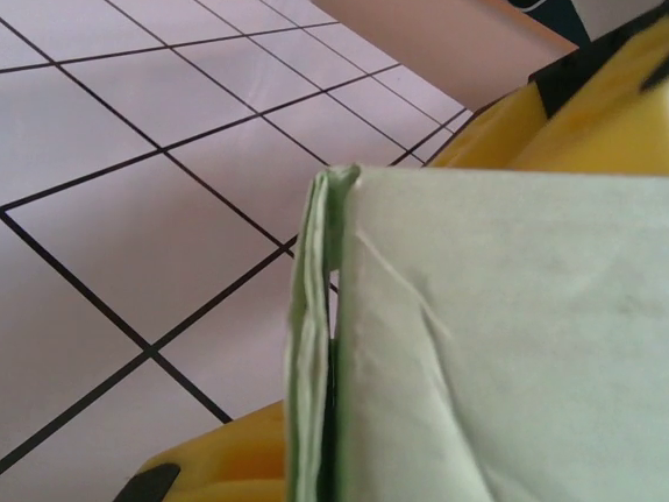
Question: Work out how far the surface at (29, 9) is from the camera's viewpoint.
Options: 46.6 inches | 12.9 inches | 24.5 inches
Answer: 12.9 inches

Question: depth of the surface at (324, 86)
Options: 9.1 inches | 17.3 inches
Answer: 17.3 inches

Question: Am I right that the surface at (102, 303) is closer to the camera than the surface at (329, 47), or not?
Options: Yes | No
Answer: Yes

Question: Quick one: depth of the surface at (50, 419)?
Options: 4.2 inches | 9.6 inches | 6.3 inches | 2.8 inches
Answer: 6.3 inches

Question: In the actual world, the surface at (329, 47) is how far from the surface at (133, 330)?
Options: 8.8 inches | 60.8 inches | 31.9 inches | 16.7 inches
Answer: 16.7 inches

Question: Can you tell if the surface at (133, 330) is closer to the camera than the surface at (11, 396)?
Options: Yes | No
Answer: No

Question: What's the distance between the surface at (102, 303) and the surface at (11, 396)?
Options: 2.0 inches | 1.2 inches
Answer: 2.0 inches

